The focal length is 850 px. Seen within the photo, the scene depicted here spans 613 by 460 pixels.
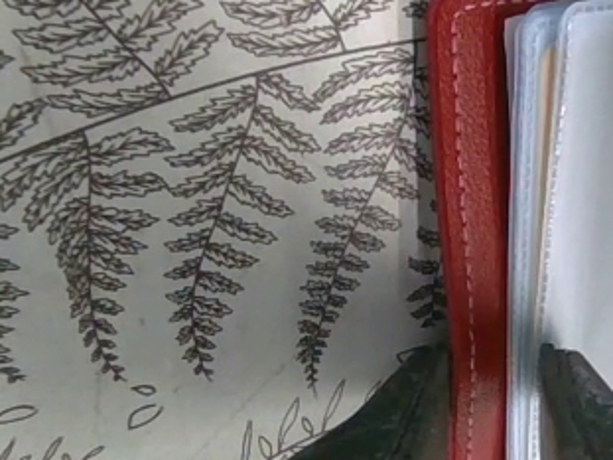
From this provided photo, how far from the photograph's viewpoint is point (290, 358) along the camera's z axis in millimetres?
138

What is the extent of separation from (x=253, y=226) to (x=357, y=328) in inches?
1.05

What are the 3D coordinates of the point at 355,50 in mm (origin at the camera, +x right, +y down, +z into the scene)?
(7, -25, 123)

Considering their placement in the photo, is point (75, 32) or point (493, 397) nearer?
point (75, 32)

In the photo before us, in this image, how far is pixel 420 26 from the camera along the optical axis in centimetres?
12.6

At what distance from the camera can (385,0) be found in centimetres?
12.2

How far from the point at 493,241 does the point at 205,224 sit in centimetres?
4.6

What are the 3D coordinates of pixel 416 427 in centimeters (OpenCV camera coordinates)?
(1.4, 2.4, 10.3)

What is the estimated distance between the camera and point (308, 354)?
0.455 feet

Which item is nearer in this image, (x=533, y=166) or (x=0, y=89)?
(x=0, y=89)

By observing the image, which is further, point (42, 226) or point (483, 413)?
point (483, 413)

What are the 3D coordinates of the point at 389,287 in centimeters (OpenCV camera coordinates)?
(1.4, 0.9, 14.0)

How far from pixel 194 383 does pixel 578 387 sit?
57 millimetres

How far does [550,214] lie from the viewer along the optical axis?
5.30 inches

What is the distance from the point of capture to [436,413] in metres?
0.125

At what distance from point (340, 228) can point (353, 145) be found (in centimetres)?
1.3

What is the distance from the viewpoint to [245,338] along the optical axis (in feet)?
0.437

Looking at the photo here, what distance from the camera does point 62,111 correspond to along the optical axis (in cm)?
11.2

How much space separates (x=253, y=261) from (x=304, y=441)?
0.035 meters

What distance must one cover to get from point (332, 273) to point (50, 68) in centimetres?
4.9

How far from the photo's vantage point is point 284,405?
0.141 meters
